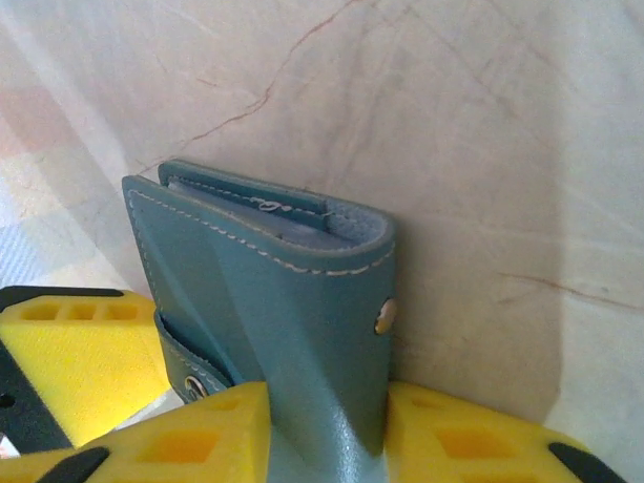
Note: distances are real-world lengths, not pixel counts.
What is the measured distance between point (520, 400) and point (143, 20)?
0.366 feet

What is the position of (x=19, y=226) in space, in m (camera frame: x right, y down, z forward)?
(-0.201, -0.010, 0.271)

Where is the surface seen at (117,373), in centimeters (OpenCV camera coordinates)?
(-6.9, 4.4, 13.7)

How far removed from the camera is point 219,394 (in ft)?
0.266

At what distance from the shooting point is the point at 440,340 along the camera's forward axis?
0.248 ft

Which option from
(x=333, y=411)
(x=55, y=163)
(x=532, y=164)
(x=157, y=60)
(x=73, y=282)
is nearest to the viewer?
(x=532, y=164)

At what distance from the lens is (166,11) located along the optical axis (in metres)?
0.088

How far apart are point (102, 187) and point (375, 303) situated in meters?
0.126

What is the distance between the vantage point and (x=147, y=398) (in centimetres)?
14.4

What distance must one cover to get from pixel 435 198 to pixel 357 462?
54 mm

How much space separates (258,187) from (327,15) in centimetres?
3.5

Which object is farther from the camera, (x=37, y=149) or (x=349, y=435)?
(x=37, y=149)

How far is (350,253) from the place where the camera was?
0.062 metres

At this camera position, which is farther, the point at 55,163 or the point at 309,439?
the point at 55,163

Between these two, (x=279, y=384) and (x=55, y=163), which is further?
(x=55, y=163)

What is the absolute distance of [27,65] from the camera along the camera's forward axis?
15.2cm

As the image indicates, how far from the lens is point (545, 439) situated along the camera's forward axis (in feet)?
0.207

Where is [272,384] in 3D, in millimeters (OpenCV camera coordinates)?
(-10, 29, 83)

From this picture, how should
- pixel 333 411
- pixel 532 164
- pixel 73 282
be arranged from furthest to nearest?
pixel 73 282 → pixel 333 411 → pixel 532 164

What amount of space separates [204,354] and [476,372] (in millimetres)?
65

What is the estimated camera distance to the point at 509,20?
49mm

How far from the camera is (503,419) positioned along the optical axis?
70mm
